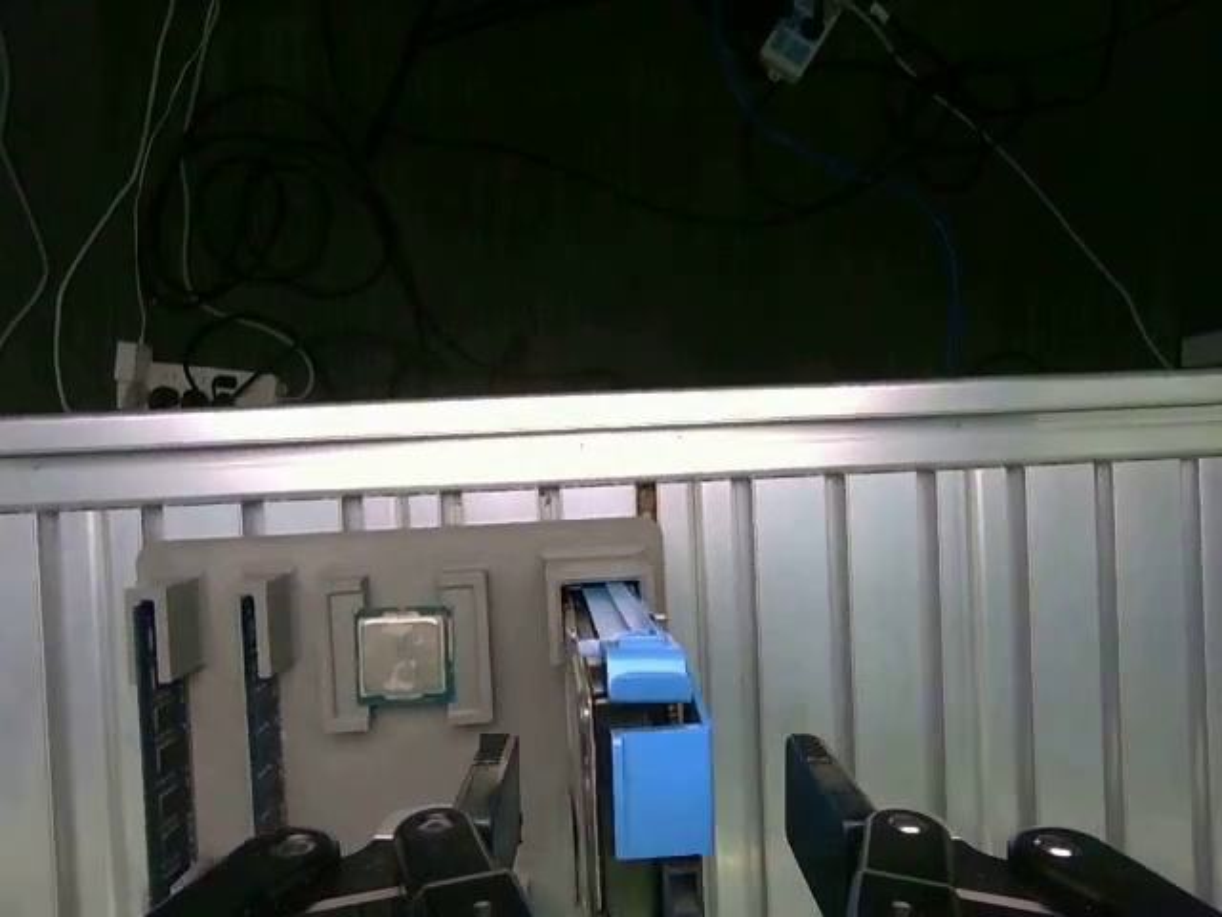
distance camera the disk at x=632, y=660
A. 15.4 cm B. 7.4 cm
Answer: A
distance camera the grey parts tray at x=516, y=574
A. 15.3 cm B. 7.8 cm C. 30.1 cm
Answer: C
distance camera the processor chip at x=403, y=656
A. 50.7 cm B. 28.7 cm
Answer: B
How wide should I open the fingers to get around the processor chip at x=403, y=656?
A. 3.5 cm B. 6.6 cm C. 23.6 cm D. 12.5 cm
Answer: A
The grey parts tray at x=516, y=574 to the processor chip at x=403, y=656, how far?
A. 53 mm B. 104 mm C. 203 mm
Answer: A
